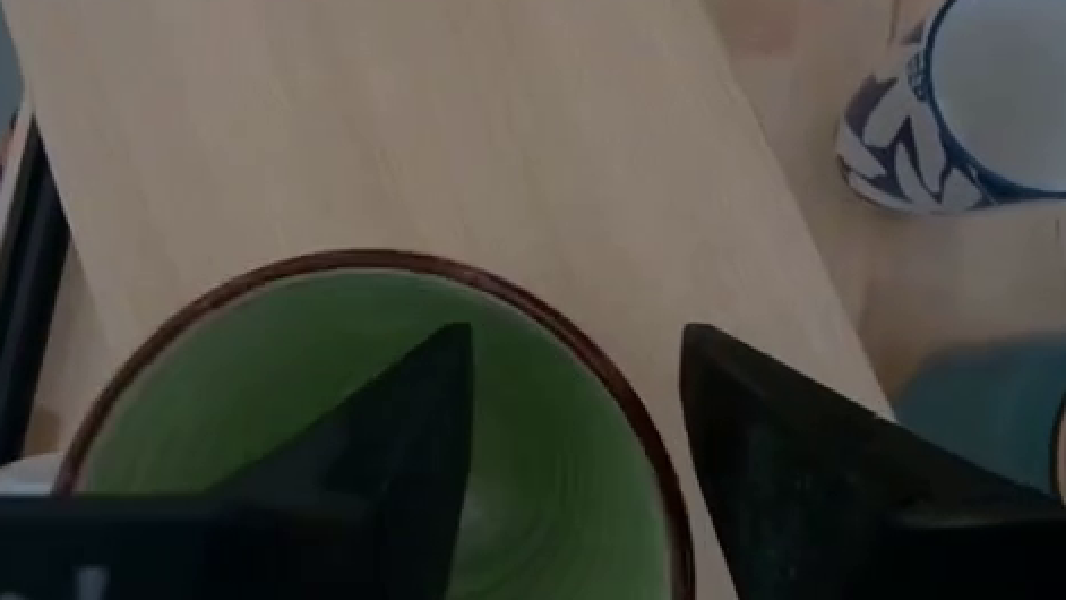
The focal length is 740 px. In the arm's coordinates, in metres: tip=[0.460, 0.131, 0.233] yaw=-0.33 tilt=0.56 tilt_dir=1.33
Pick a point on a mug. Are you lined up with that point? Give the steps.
Mug: pixel (1012, 112)
Spot straight below the gripper: (591, 363)
Offset right in the image ≈ 0.150 m
Offset up in the image ≈ 0.087 m
Image right, in the arm's axes = (cos(yaw), sin(yaw)) = (cos(-0.33), sin(-0.33)) = (0.946, -0.324)
Image up, in the arm's axes = (-sin(yaw), cos(yaw)) = (0.324, 0.946)
Move = offset right × image right + offset up × image up = 0.150 × (0.946, -0.324) + 0.087 × (0.324, 0.946) = (0.170, 0.034) m
Goal = tip + move = (0.460, 0.131) + (0.170, 0.034) = (0.630, 0.165) m
Length of the move = √(0.170² + 0.034²) = 0.173 m
Lined up (within 0.02 m)? 0.173 ≥ 0.02, so no
